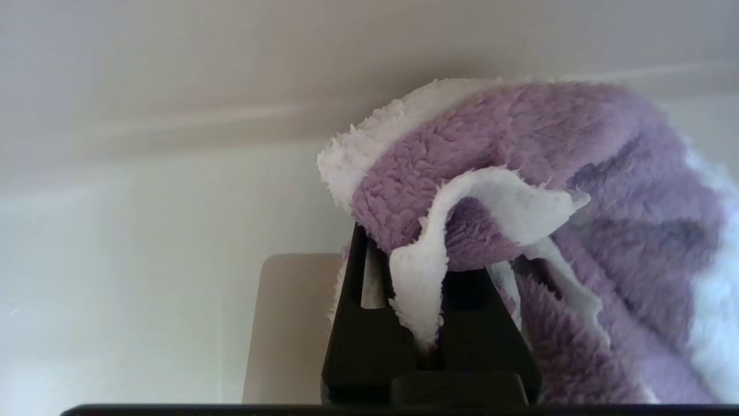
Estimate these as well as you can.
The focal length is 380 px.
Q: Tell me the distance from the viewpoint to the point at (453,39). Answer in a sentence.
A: From the look of it, the point at (453,39) is 0.132m from the camera.
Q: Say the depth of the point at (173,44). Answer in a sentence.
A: Along the camera's viewing axis, the point at (173,44) is 0.130m out.
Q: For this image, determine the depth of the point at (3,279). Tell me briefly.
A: The camera is separated from the point at (3,279) by 0.167m.
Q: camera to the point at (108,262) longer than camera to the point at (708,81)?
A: yes
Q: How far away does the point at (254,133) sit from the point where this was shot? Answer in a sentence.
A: From where the picture was taken, the point at (254,133) is about 0.133m away.
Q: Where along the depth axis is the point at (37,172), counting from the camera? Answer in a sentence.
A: From the viewpoint of this photo, the point at (37,172) is 0.165m away.
